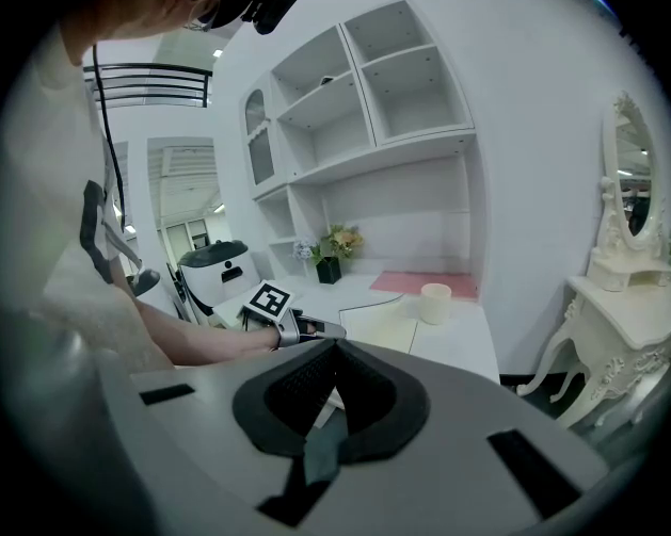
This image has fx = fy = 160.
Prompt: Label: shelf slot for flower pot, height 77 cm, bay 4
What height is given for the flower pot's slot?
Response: 77 cm

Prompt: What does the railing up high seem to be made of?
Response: The dark railing looks like it is made of metal.

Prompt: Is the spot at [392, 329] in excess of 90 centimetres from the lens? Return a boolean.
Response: false

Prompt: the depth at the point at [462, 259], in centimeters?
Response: 57.6

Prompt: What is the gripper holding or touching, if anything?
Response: Nothing clearly visible

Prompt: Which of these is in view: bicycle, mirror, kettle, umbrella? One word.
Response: Mirror

